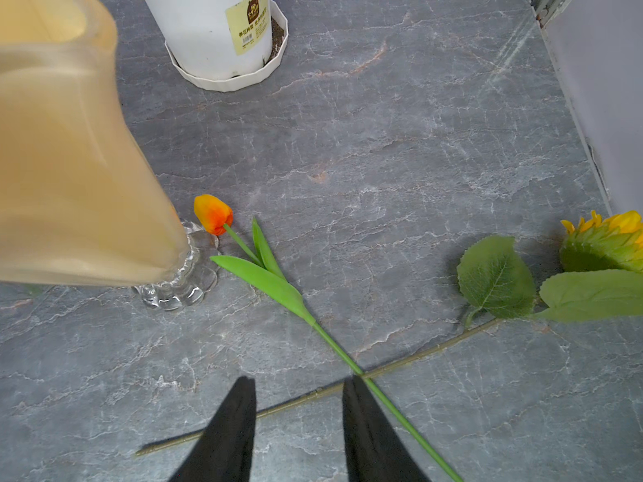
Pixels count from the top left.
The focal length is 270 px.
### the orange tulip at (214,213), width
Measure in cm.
~4.0 cm

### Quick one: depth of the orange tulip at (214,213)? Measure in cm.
~27.2 cm

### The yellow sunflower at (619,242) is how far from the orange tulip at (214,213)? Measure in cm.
~35.0 cm

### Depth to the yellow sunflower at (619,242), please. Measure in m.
~0.224 m

